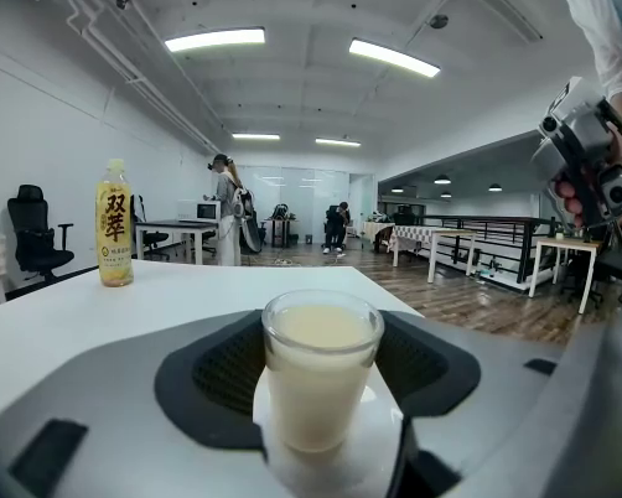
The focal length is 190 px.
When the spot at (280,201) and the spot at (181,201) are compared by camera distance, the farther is the spot at (280,201).
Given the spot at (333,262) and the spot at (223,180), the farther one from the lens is the spot at (333,262).
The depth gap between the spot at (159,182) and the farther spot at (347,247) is 2.14 m.
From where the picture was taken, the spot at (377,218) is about 4.59 m away.
